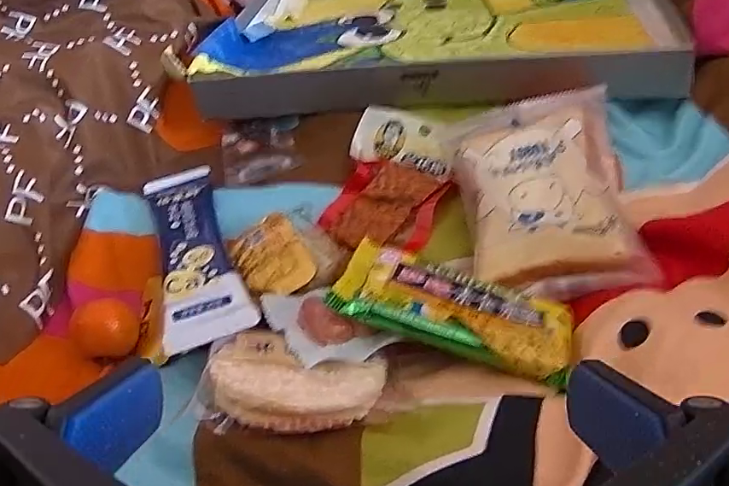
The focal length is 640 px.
Which way sideways should the navy stick pack @ 193,260 move so that it sits halfway across the photo horizontally?
[A] right
[B] left
-> A
Which way, left or right, should the navy stick pack @ 193,260 be dragged across the image to reach the grey shallow box @ 445,84?
[A] right
[B] left
-> A
To reach where the green-yellow bar sits, must the grey shallow box @ 445,84 move closer to the camera or farther from the camera?
[A] farther
[B] closer
-> B
Moving the red jerky pack @ 385,195 toward the small orange @ 103,327: is that a move to the left or to the right in this view?
[A] right
[B] left
-> B
